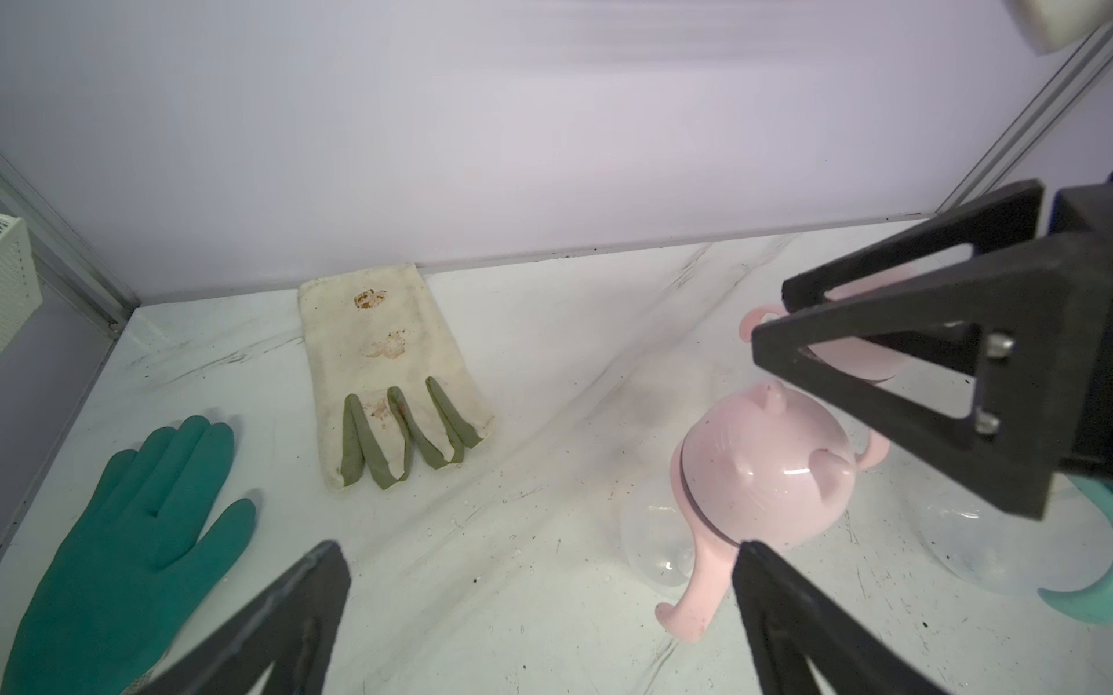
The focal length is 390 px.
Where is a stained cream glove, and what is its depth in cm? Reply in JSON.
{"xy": [386, 372], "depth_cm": 37.8}
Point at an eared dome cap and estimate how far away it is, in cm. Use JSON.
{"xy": [766, 469], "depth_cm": 16.3}
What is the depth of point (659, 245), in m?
0.55
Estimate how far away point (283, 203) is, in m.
0.41
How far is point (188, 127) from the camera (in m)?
0.35
